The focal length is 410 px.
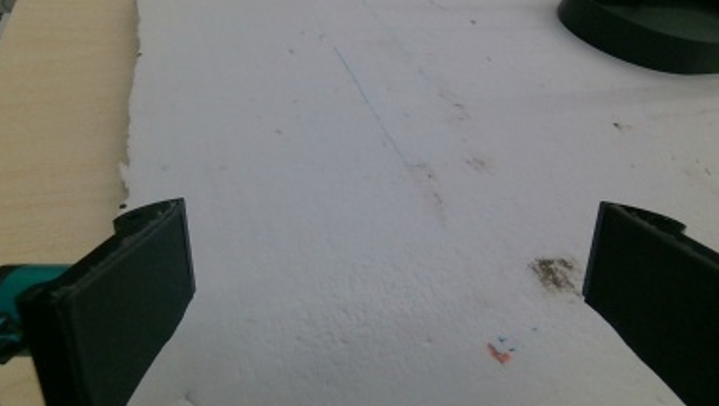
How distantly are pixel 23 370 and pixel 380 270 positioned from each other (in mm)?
131

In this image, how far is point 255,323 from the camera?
156 millimetres

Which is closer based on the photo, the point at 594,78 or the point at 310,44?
the point at 310,44

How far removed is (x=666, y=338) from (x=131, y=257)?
0.094 metres

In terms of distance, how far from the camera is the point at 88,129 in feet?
0.771

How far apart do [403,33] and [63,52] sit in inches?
10.29

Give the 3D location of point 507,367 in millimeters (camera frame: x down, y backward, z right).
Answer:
(63, -161, 57)

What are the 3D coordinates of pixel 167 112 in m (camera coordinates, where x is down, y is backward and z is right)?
(-0.052, -0.231, -0.110)

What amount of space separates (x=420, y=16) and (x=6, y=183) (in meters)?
0.340

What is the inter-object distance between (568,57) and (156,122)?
34.1cm

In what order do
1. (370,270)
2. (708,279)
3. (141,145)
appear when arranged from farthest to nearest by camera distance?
(141,145) > (370,270) > (708,279)

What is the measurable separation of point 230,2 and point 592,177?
308mm

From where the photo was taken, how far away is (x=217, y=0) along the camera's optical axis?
1.116 ft

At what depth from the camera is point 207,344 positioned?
14.8 centimetres

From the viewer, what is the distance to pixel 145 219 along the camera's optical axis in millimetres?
80

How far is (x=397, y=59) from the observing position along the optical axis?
1.041 ft

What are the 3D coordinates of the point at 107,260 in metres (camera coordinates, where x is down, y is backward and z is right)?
(0.009, -0.062, -0.039)

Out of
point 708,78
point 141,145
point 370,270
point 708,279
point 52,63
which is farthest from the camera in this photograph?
point 708,78

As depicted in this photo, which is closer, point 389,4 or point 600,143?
point 600,143

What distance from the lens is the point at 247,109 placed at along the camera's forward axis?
244 mm

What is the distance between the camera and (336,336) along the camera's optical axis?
157 mm

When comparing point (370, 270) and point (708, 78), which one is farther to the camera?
point (708, 78)

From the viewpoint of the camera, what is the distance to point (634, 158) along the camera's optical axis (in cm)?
27.4
